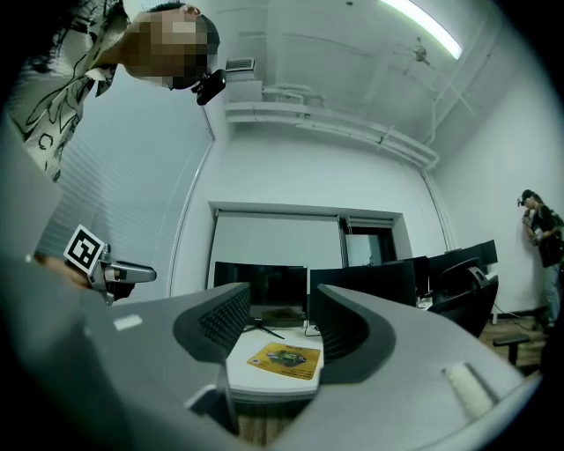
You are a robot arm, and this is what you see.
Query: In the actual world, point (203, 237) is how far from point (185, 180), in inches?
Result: 20.6 inches
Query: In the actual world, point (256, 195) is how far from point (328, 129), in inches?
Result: 47.3 inches
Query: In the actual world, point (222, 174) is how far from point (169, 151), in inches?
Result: 26.9 inches
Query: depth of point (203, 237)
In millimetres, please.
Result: 1103 millimetres
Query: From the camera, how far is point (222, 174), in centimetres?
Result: 130.0 centimetres
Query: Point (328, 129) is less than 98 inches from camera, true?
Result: yes
